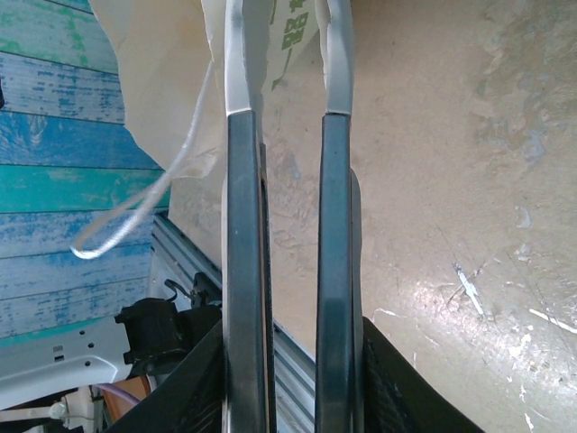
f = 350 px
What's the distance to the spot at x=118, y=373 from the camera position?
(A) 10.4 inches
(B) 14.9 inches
(B)

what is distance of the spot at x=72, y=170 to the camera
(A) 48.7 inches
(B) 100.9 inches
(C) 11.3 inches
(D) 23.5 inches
(D)

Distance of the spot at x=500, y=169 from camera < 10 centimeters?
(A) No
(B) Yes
(A)

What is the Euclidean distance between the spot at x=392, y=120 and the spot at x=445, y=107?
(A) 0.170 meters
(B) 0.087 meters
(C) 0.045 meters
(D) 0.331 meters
(C)

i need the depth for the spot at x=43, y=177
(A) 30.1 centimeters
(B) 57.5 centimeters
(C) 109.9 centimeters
(B)

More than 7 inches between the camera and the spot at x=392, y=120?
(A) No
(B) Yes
(B)

